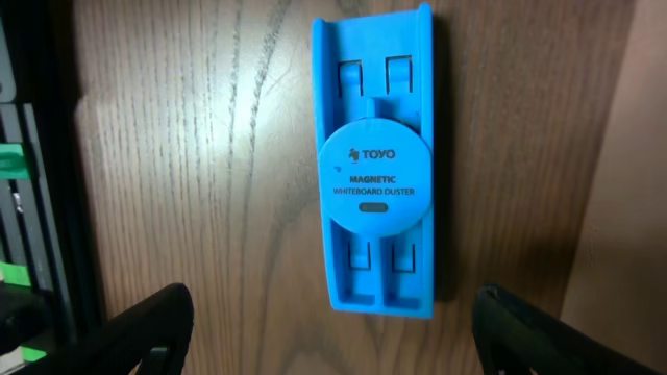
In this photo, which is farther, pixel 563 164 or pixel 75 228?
pixel 75 228

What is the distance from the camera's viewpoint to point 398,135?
0.463 ft

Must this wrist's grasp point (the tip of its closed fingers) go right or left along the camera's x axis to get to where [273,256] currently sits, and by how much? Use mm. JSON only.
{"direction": "left", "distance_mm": 33}

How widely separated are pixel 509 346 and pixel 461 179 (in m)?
0.10

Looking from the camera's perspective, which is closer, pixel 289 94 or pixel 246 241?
pixel 289 94

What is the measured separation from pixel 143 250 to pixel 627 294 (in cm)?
27.3

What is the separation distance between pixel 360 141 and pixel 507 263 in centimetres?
9.8

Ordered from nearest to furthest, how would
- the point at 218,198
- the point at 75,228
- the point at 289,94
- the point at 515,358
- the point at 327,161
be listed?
the point at 515,358
the point at 327,161
the point at 289,94
the point at 218,198
the point at 75,228

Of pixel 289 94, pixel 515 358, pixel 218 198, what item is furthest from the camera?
pixel 218 198

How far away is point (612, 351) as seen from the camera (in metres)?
0.06

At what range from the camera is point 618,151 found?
0.15 m

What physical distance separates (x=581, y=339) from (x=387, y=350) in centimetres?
15.1

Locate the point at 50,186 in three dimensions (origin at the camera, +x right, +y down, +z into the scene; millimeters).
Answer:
(-177, 1, 211)

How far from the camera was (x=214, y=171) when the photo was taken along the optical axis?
197 millimetres

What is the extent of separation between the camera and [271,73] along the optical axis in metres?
0.18

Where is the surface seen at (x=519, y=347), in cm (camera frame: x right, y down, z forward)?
(4.2, 3.6, 7.4)

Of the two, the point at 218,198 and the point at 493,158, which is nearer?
the point at 493,158

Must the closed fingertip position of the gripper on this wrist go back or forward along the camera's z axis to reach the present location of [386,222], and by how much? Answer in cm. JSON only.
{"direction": "forward", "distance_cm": 5.6}

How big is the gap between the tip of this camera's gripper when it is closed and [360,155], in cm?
7.2

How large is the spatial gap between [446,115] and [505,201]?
5.1cm

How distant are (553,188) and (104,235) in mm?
271

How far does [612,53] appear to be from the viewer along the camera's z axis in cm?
13.9

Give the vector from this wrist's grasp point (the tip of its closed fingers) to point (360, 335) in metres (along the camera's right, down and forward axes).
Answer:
(0.018, 0.054, 0.104)

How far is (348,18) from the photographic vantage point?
160 millimetres

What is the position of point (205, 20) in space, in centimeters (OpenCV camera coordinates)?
(-6.6, -8.8, 17.8)

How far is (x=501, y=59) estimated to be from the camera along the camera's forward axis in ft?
0.49

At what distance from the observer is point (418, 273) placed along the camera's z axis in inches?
6.52
